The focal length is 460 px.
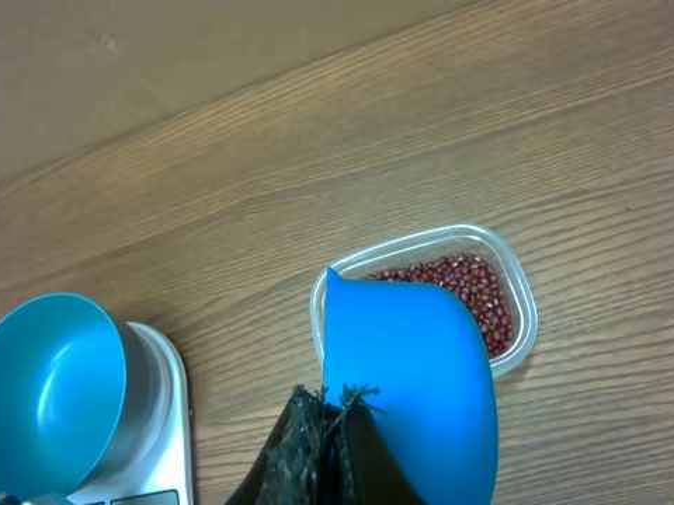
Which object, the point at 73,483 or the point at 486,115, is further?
the point at 486,115

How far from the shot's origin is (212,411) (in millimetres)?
426

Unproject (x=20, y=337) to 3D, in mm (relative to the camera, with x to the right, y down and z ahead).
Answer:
(-286, 77, 410)

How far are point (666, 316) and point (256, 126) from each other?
43.8cm

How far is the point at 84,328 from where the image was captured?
427 mm

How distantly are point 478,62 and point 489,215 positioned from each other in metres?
0.177

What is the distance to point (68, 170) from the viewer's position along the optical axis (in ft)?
1.930

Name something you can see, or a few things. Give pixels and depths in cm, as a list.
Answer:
- empty bowl (34, 393): 42.5 cm
- scoop (406, 379): 8.7 cm
- scale (167, 407): 40.8 cm
- tub (527, 316): 31.6 cm

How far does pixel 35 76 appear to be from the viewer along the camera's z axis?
48.6cm

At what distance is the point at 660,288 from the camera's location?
36.1 cm

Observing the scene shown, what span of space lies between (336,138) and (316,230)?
108 millimetres

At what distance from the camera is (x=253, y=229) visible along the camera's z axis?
0.481 m

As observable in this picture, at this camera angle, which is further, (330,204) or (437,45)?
(437,45)

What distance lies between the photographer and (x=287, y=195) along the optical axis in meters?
0.484

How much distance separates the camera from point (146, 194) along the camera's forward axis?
1.765 feet

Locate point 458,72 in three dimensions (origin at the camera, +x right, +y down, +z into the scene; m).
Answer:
(0.129, -0.191, 0.479)

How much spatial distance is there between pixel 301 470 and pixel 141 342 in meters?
0.383

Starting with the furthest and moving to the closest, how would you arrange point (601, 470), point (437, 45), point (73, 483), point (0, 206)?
point (0, 206) → point (437, 45) → point (73, 483) → point (601, 470)
